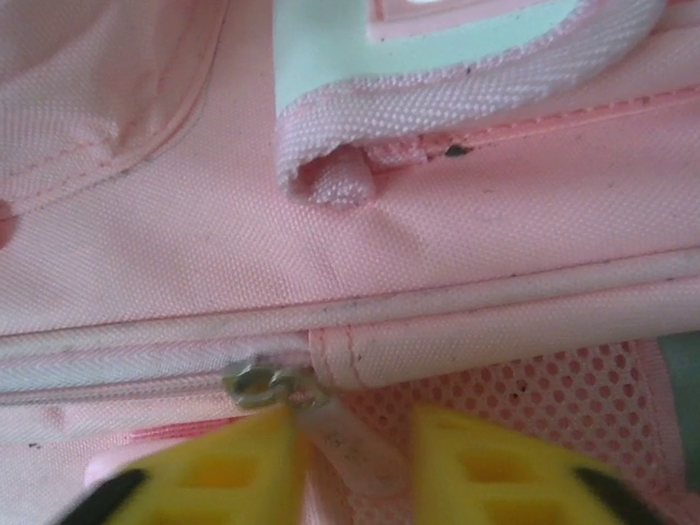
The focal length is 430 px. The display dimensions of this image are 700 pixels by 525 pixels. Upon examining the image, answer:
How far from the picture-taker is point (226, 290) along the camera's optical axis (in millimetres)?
87

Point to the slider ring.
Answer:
[260,383]

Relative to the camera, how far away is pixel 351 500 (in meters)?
0.095

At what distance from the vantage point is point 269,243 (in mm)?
88

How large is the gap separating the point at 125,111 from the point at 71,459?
8.5 centimetres

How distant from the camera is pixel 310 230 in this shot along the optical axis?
0.087 meters

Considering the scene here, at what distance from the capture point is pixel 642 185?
78 mm

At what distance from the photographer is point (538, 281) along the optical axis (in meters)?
0.079

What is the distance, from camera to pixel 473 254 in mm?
81

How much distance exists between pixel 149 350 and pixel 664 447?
112 millimetres

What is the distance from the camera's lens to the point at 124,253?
91 millimetres

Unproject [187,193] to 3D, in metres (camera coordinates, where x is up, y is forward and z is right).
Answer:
(0.016, 0.093, -0.035)

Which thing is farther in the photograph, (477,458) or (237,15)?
(237,15)

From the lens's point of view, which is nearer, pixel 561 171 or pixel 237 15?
pixel 561 171

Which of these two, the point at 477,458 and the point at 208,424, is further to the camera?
the point at 208,424

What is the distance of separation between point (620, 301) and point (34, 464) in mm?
137

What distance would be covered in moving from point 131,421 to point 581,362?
0.328 ft

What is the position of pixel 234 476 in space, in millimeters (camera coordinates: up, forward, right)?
(-34, 70, -19)
